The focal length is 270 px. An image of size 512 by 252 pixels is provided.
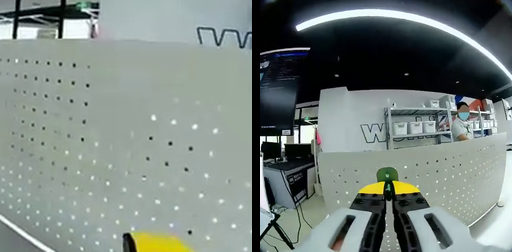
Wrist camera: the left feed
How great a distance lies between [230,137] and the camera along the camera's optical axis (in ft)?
0.946

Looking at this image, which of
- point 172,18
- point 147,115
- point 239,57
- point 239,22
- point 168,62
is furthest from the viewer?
point 172,18

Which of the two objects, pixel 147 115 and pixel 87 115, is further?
pixel 87 115

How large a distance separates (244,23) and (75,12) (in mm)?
2601

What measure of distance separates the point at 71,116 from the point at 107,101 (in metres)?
0.065

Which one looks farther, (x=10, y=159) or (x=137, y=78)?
(x=10, y=159)

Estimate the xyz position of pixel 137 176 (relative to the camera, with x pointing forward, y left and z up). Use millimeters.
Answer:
(349, -16, -64)

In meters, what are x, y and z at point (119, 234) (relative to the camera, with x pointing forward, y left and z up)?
(0.373, 0.003, -0.155)

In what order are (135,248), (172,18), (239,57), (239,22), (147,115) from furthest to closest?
(172,18)
(239,22)
(147,115)
(239,57)
(135,248)

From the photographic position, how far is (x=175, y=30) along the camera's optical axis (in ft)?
9.125

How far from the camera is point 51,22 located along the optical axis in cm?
414.7

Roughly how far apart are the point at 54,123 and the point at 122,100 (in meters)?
0.122

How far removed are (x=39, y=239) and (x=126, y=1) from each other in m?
2.872

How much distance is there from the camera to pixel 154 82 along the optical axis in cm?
32.3

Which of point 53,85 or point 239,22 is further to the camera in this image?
point 239,22

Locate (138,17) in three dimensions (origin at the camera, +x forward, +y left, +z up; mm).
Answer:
(2826, -183, 1166)

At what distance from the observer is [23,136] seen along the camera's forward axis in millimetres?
446

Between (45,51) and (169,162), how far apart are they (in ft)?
0.814

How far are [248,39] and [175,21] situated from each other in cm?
82.0

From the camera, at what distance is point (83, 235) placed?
0.405 m

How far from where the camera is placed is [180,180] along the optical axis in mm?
322

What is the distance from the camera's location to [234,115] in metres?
0.283

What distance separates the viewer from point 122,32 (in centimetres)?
290.1
